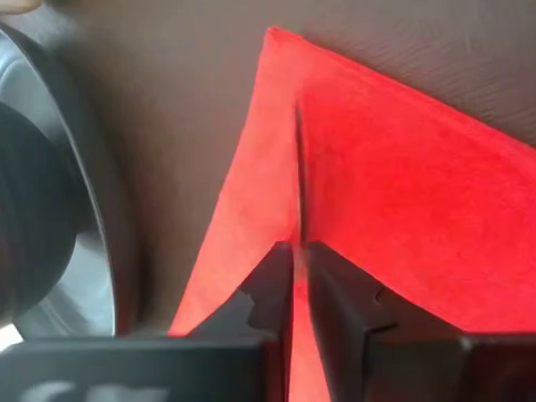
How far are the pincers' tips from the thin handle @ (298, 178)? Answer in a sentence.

The thin handle @ (298, 178) is located 29 millimetres from the end effector's fingertips.

